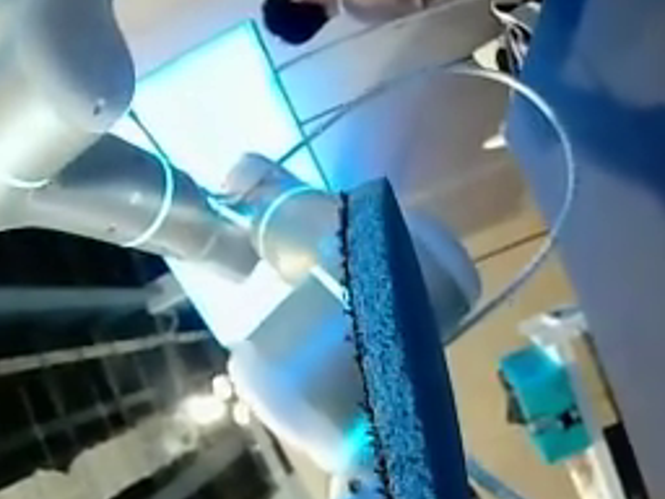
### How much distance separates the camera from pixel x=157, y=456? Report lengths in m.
approx. 5.194 m

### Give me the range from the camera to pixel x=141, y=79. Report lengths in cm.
approx. 169.5 cm

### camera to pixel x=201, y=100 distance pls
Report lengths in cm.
approx. 175.4 cm

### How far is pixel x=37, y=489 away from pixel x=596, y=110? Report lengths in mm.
approx. 4835 mm

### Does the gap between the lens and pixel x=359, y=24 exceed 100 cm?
yes

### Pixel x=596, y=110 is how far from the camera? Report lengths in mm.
approx. 525 mm

